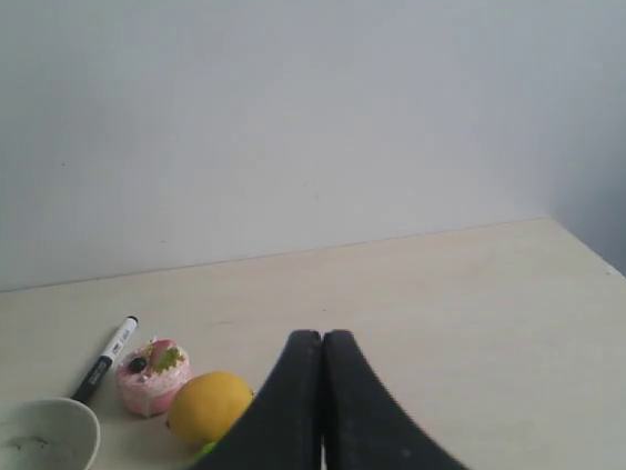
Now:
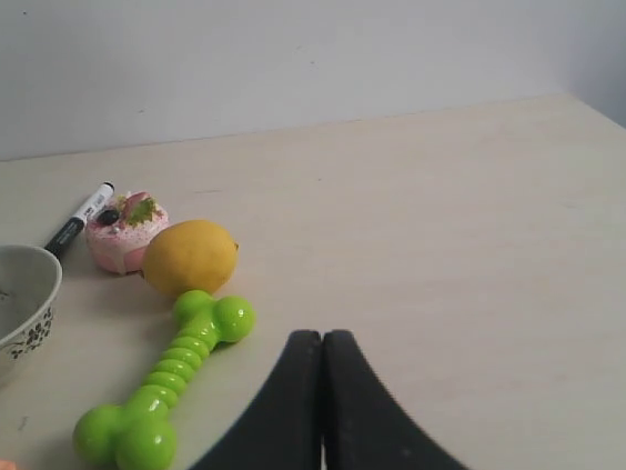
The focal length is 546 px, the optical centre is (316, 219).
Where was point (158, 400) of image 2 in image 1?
out of view
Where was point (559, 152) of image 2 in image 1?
[542, 283]
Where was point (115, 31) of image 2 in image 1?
[143, 176]
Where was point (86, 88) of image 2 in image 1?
[113, 223]
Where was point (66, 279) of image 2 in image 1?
[96, 421]
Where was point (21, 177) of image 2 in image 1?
[51, 306]
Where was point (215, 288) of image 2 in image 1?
hidden
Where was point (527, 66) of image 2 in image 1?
[510, 195]
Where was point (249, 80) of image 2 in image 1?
[260, 213]
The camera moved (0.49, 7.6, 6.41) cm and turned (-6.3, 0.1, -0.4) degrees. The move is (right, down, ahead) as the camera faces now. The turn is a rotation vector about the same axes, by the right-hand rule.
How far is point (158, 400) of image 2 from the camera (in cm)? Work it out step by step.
In image 1: out of view, so can't triangulate
Depth ~ 31.0 cm
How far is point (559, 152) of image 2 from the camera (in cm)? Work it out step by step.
In image 1: (542, 283)
Lens distortion: small
Without the rotation = (542, 283) rotated by (6.3, -0.1, 0.4) degrees = (539, 224)
Disparity in y = 224 - 152 = 72 px
Pixels from centre = 224 - 219 = 5 px
Depth = (focal length * move down - pixels from centre * move ahead) / disparity = (546 * 7.6 - 5 * 6.41) / 72 = (4149.6 - 32.05) / 72 = 4117.55 / 72 = 57.2 cm
